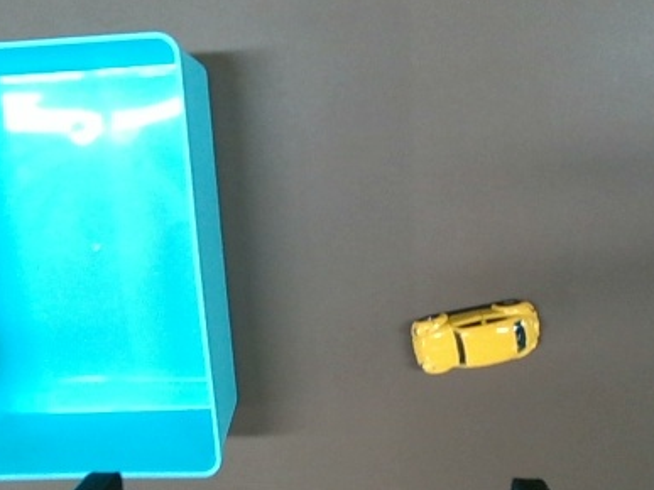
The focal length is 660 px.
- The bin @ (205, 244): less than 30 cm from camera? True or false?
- False
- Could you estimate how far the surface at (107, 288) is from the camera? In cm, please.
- 57.9 cm
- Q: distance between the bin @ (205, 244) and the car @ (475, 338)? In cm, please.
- 22.6 cm
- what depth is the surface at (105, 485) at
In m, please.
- 0.143 m
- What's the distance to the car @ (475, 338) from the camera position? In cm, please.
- 52.3 cm
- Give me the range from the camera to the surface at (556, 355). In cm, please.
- 55.6 cm
